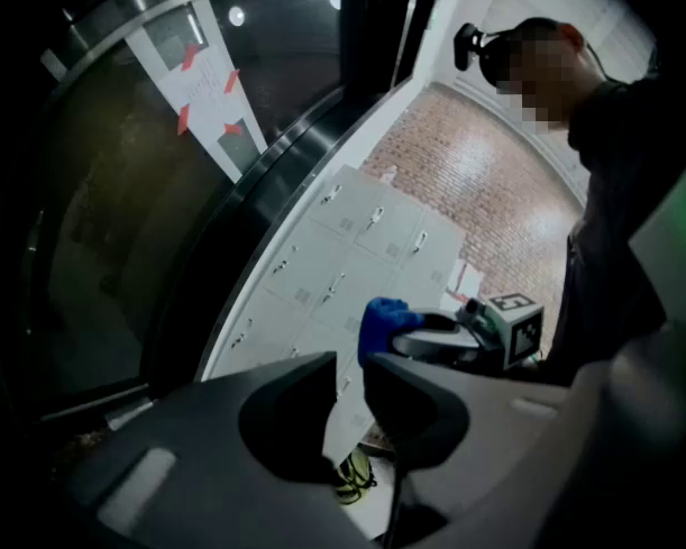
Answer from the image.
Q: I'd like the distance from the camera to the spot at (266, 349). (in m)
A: Approximately 0.773 meters.
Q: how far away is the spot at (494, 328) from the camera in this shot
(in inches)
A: Approximately 6.1 inches.
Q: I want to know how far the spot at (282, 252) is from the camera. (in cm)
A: Approximately 85.2 centimeters.
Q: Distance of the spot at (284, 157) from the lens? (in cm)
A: Approximately 75.5 centimeters.
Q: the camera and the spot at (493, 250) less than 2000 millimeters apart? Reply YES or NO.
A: YES.
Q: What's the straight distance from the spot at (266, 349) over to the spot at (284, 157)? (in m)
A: Approximately 0.982 meters.
